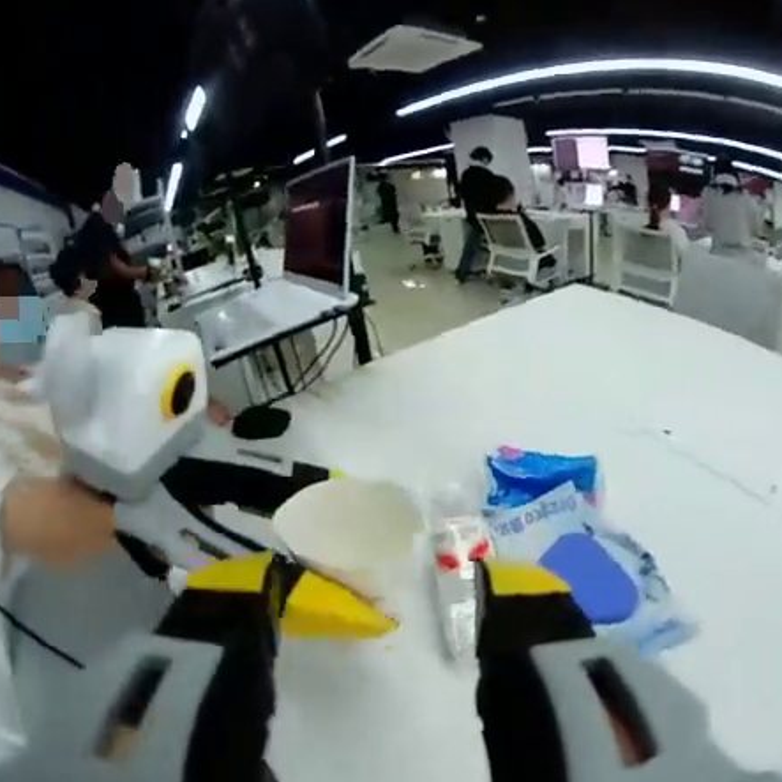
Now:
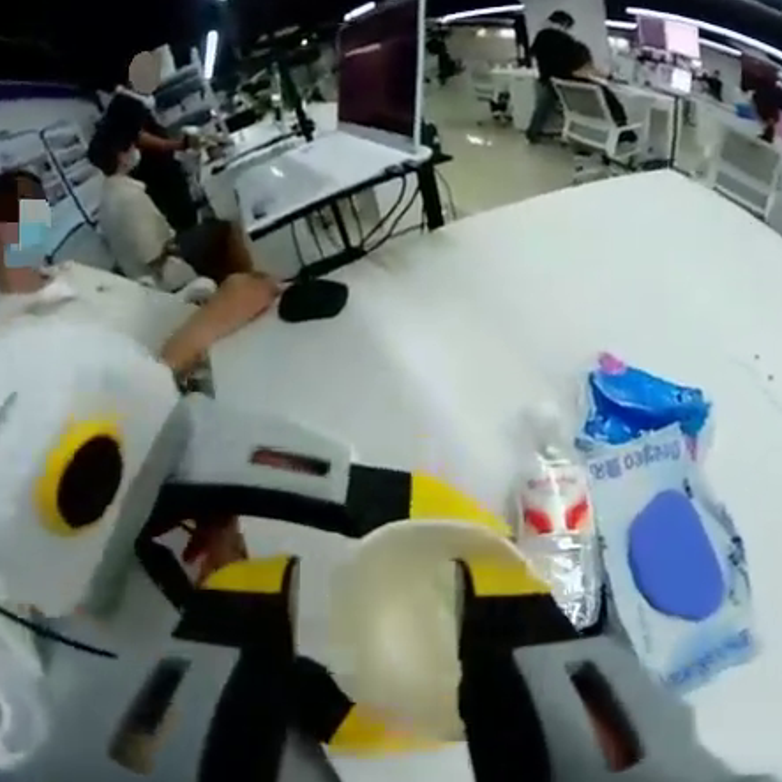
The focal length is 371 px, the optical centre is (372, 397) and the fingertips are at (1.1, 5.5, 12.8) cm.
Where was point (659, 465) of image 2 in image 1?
[558, 516]
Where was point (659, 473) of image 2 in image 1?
[559, 522]
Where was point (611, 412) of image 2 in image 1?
[511, 486]
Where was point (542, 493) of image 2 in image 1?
[448, 540]
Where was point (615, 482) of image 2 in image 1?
[519, 535]
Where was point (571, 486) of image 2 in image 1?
[472, 533]
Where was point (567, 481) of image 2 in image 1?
[468, 530]
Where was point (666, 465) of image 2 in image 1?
[564, 515]
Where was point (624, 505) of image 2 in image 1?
[529, 551]
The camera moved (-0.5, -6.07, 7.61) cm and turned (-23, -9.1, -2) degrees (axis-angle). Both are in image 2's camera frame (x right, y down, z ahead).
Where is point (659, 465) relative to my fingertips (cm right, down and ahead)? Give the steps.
Same point in image 1: (558, 516)
Lens distortion: significant, but it mostly cancels in the depth
Corrected for the turn = (558, 516) rotated by (23, 9.1, 2) degrees = (625, 374)
Parallax in y = 374 − 465 = -91 px
Pixels from centre = 374 − 397 = -23 px
Depth = (focal length × move down − pixels from centre × move ahead) / parallax = (371 × (-6.07) − (-23) × 7.61) / (-91) = (-2251.97 − (-175.03)) / (-91) = -2076.94 / (-91) = 22.8 cm
Right of the camera ≈ 22.9 cm
Down from the camera ≈ 5.5 cm
Offset = (right, down, depth) − fingertips = (22.9, 5.5, 22.8) − (1.1, 5.5, 12.8) = (21.8, 0.0, 10.0) cm
Between the fingers? no
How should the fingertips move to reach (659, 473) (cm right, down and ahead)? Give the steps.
Same point in image 1: (559, 522)
Lens distortion: significant, but it mostly cancels in the depth
Corrected for the turn = (559, 522) rotated by (23, 9.1, 2) degrees = (624, 380)
Parallax in y = 380 − 473 = -93 px
Pixels from centre = 380 − 397 = -17 px
Depth = (focal length × move down − pixels from centre × move ahead) / parallax = (371 × (-6.07) − (-17) × 7.61) / (-93) = (-2251.97 − (-129.37)) / (-93) = -2122.6 / (-93) = 22.8 cm
Right of the camera ≈ 23.1 cm
Down from the camera ≈ 6.2 cm
Offset = (right, down, depth) − fingertips = (23.1, 6.2, 22.8) − (1.1, 5.5, 12.8) = (22.0, 0.7, 10.0) cm
Between the fingers? no
